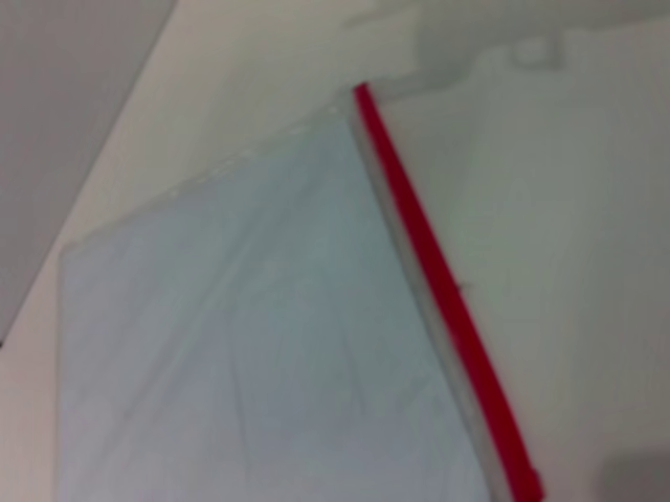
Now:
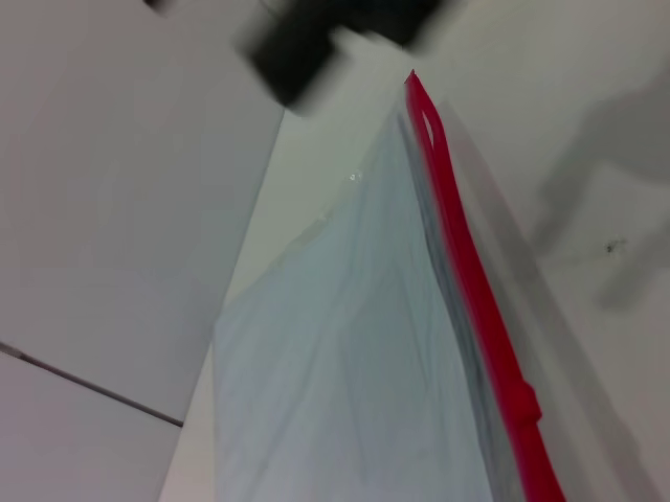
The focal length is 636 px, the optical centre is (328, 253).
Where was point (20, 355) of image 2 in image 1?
out of view
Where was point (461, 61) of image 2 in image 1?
[370, 38]
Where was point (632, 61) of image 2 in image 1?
[525, 111]
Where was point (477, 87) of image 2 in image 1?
[382, 75]
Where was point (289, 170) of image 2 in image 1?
[166, 85]
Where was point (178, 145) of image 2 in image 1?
[48, 31]
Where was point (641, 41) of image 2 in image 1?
[537, 94]
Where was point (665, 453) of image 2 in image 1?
[479, 477]
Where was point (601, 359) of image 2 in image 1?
[444, 383]
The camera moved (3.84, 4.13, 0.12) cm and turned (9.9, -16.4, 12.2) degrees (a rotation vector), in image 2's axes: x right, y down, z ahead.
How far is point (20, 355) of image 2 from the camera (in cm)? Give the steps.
Match in image 1: out of view, so can't triangulate
Estimated depth ≈ 35.8 cm
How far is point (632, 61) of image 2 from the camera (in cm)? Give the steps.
Match in image 1: (525, 111)
Lens distortion: small
Corrected for the turn = (525, 111) rotated by (-9.9, 16.4, -12.2) degrees = (711, 149)
Shift in y = 149 − 61 = 88 px
Pixels from centre = 149 − 253 = -104 px
Depth = (focal length × move down − pixels from centre × move ahead) / shift = (636 × 4.13 − (-104) × 0.12) / 88 = (2626.68 − (-12.48)) / 88 = 2639.16 / 88 = 30.0 cm
